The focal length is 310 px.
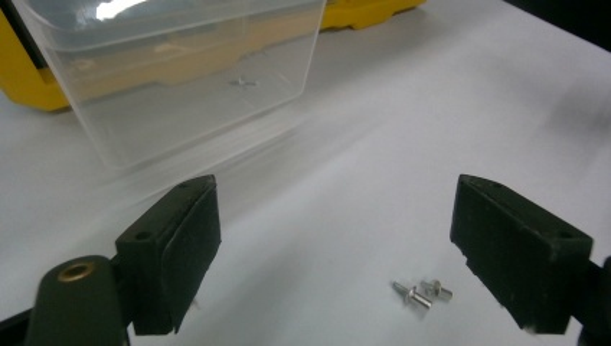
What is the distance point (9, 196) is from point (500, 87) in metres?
0.363

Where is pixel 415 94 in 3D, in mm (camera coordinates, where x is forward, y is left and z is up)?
(258, -91, 65)

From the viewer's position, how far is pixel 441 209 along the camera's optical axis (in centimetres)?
19.0

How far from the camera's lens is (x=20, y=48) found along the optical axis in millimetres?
141

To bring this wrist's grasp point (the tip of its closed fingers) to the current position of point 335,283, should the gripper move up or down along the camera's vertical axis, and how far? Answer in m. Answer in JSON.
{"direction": "down", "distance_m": 0.046}

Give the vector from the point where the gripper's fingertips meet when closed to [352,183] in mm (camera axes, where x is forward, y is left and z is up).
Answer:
(75, -19, 1)

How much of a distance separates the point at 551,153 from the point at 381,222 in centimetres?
17.1

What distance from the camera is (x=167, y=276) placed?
0.217ft

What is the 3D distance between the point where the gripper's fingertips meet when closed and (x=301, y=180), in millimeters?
70

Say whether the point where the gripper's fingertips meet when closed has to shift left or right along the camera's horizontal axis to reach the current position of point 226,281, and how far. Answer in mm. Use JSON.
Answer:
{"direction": "left", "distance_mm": 45}

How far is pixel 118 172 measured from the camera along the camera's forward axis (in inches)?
6.40

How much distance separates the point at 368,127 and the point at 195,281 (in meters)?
0.171

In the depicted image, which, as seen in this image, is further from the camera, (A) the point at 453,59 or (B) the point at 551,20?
(B) the point at 551,20

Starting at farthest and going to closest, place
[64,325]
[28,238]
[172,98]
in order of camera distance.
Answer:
[172,98] → [28,238] → [64,325]

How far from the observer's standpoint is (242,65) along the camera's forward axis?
0.768 feet

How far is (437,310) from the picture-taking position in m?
0.152

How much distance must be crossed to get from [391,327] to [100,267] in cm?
12.5

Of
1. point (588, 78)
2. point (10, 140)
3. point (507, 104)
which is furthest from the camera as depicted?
point (588, 78)

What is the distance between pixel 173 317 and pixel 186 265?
0.037ft

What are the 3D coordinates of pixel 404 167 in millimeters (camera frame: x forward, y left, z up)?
(205, -65, 3)

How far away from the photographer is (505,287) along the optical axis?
0.074 meters

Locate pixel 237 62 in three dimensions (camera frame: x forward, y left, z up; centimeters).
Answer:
(23.4, 5.2, 8.3)

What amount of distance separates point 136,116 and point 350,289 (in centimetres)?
15.8

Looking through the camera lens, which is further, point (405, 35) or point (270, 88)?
point (405, 35)

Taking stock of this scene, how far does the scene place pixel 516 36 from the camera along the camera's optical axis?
1.185ft

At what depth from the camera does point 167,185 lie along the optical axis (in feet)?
0.536

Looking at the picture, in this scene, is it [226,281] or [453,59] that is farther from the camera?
[453,59]
